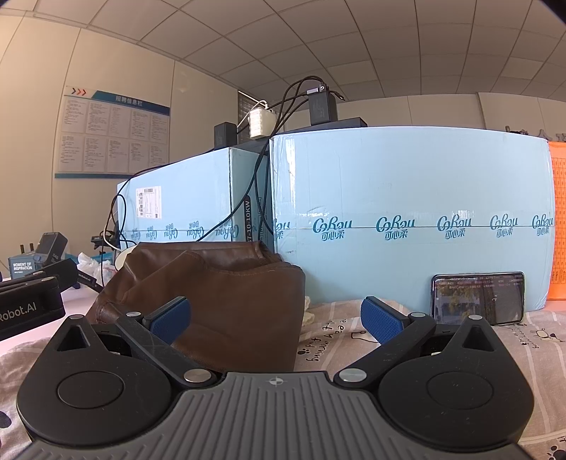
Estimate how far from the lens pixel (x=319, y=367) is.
Roughly 24.0 cm.
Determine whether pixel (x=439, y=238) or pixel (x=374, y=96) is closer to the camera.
Pixel (x=439, y=238), by the look of it.
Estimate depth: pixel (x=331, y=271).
Around 36.4 cm.
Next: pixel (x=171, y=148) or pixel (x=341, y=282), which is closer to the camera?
Pixel (x=341, y=282), I think.
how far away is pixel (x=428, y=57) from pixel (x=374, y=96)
Estimated: 137.8 cm.
